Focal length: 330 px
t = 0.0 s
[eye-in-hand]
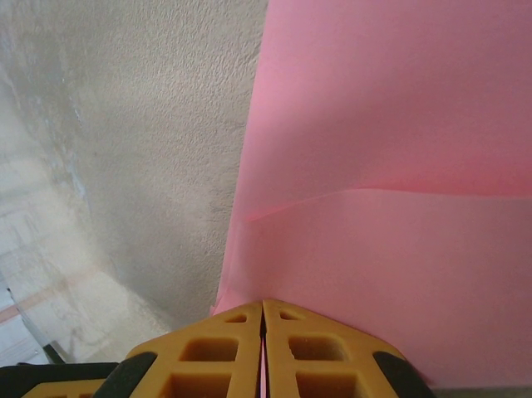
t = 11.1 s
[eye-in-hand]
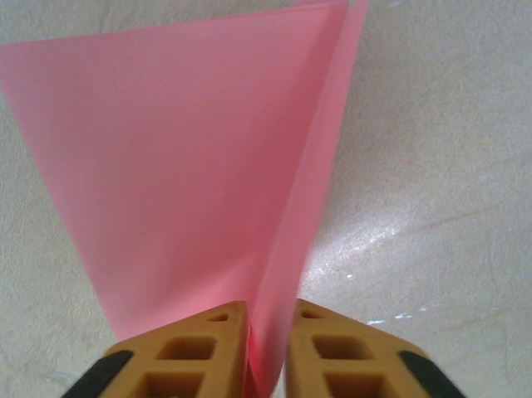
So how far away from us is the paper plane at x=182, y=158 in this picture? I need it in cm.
10 centimeters
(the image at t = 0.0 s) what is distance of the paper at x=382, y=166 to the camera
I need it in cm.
6 centimeters
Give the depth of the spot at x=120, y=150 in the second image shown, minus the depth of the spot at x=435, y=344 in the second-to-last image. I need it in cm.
4 centimeters
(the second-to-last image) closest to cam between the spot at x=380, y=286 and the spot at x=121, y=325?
the spot at x=380, y=286
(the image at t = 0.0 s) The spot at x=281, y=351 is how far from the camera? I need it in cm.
6 centimeters
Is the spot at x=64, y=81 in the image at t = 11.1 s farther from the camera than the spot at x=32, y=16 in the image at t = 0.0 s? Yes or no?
no
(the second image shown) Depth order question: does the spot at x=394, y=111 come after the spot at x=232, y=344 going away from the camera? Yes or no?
yes
